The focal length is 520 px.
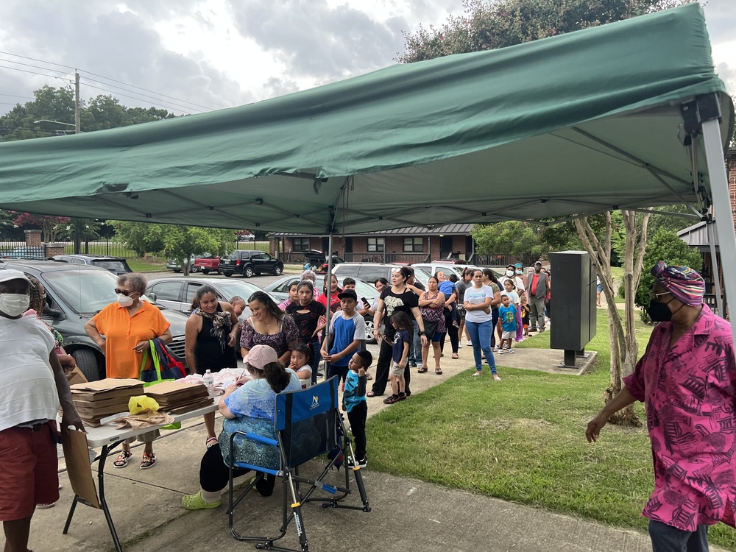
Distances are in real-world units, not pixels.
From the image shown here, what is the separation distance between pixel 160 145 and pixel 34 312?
4.46 feet

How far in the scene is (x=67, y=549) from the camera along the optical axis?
3383mm

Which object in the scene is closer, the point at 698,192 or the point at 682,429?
the point at 682,429

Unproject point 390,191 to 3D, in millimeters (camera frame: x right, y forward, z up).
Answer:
(207, 4770, 779)

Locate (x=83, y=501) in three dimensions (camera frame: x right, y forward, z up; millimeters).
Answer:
(-1813, 3289, -1437)

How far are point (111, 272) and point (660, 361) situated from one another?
875cm

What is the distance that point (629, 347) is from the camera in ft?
18.7

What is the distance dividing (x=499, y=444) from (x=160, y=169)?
4.13 meters

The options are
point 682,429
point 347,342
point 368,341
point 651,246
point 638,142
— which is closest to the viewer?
point 682,429

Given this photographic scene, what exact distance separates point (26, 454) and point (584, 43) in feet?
10.9

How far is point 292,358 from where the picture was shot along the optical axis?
14.8ft

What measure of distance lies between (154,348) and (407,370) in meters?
3.66

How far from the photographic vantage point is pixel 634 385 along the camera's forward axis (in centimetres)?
269

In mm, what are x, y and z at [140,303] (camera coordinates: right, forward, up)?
(-2031, 4617, -247)

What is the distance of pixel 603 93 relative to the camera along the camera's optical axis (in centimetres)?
195

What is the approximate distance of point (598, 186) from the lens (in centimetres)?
418

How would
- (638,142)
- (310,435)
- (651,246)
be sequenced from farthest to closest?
(651,246) > (310,435) > (638,142)

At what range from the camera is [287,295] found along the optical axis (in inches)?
519

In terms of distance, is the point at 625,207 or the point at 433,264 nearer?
the point at 625,207

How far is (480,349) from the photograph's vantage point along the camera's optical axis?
862 cm

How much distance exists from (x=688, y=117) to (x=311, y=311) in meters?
4.75

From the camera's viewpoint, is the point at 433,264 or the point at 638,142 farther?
the point at 433,264

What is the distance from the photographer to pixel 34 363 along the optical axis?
2814 mm
